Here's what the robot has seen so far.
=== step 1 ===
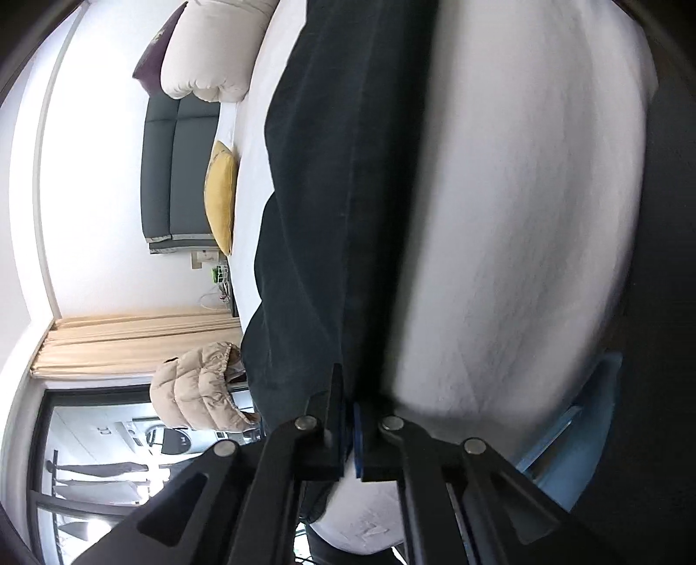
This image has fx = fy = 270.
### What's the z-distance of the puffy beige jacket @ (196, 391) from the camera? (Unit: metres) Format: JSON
{"value_m": 1.260}

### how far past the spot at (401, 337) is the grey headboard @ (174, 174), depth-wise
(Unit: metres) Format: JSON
{"value_m": 1.380}

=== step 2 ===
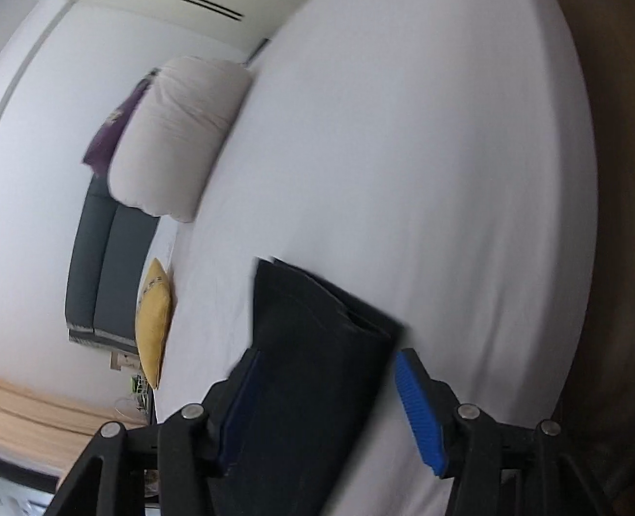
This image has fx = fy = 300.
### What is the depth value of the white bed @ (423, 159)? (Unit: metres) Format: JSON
{"value_m": 0.207}

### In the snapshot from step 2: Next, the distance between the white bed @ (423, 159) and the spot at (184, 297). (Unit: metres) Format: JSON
{"value_m": 0.774}

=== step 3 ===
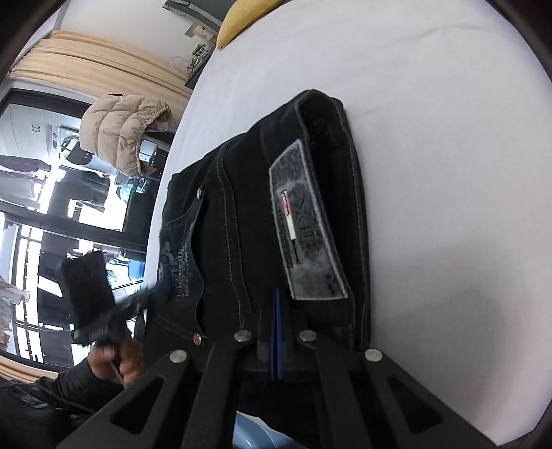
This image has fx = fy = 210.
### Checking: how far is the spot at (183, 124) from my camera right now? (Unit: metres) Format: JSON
{"value_m": 0.538}

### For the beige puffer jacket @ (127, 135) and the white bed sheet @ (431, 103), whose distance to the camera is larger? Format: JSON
{"value": "beige puffer jacket"}

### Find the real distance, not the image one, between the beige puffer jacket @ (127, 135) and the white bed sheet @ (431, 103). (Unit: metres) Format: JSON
{"value_m": 1.413}

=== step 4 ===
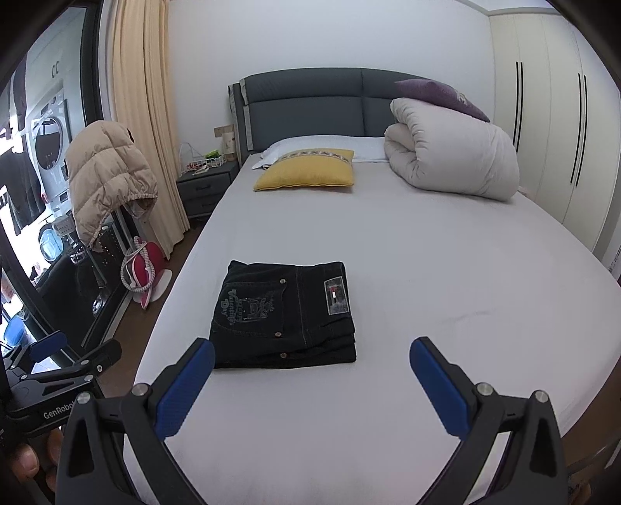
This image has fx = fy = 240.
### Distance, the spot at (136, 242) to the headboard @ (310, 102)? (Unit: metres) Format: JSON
{"value_m": 1.622}

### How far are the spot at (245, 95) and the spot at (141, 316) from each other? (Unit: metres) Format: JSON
{"value_m": 1.765}

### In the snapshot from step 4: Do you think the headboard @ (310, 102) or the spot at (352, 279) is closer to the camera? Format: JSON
{"value": "spot at (352, 279)"}

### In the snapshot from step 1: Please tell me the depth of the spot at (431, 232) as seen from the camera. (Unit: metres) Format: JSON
{"value_m": 0.095}

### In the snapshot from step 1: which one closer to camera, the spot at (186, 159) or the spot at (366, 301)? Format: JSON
{"value": "spot at (366, 301)"}

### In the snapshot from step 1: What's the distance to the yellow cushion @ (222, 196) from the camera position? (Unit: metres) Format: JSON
{"value_m": 0.905}

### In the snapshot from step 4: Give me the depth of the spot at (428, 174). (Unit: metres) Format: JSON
{"value_m": 0.867}

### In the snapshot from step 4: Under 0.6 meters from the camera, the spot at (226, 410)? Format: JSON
{"value": true}

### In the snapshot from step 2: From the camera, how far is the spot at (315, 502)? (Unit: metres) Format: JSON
{"value_m": 0.176}

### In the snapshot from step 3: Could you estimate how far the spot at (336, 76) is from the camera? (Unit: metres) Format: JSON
{"value_m": 0.162}

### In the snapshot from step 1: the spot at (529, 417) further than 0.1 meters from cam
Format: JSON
{"value": false}

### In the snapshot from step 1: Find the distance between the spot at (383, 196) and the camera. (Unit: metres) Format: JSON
{"value_m": 0.098}

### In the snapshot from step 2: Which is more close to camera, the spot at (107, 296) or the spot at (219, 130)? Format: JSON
{"value": "spot at (219, 130)"}

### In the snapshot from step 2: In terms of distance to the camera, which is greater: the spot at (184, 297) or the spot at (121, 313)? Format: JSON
{"value": "spot at (121, 313)"}

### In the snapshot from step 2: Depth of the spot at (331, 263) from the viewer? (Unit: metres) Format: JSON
{"value_m": 0.265}

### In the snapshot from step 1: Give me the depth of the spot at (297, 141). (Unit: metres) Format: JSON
{"value_m": 0.131}

